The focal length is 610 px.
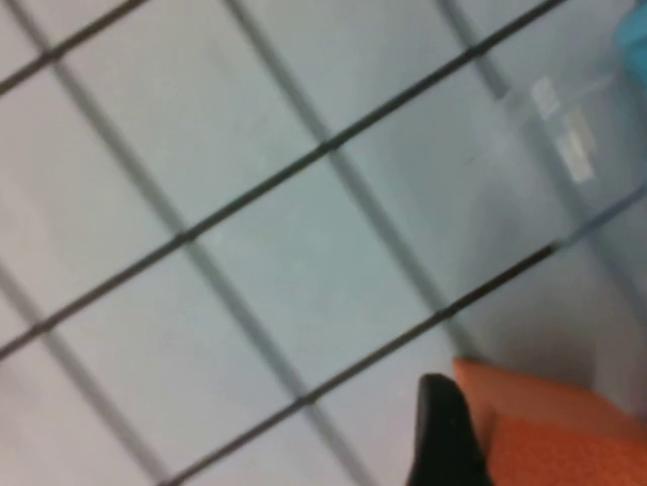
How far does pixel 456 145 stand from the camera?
8.31 inches

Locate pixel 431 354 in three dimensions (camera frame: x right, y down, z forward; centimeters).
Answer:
(4.1, 3.7, 21.7)

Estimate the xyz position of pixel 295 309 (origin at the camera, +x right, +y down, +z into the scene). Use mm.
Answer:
(-7, 20, 213)

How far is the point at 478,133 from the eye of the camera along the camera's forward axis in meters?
0.211

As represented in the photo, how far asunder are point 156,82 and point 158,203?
0.130 ft

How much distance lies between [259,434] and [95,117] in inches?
4.77

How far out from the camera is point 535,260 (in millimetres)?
213

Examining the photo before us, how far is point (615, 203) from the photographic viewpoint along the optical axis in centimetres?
21.4

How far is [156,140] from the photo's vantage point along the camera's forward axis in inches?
8.03

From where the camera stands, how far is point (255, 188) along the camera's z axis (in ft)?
0.681

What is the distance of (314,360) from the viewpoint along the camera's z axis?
21.5 centimetres

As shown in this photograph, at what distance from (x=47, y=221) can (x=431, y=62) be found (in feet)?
0.456

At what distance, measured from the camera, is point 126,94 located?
202 mm

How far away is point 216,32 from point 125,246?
0.253 feet

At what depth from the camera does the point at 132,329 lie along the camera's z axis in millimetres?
209

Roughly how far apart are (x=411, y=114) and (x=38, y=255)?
134 mm

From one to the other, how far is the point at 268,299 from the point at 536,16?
131mm

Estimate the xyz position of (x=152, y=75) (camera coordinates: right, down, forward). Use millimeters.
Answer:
(-54, -58, 202)
